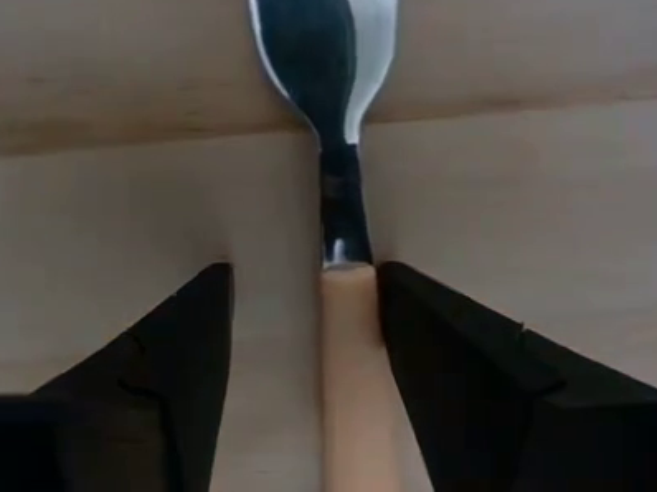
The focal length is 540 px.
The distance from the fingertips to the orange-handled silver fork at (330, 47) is 50mm.
